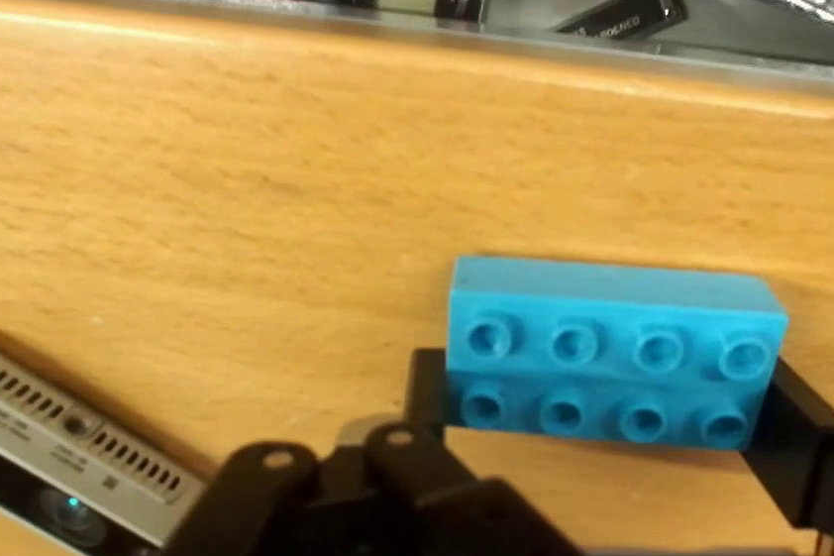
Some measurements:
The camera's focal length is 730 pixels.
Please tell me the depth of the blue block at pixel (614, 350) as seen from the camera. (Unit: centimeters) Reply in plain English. The depth of the blue block at pixel (614, 350) is 14.8 centimeters.
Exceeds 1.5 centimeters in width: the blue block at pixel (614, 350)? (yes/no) Yes.
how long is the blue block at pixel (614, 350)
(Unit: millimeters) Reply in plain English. Lengthwise, the blue block at pixel (614, 350) comes in at around 66 millimeters.
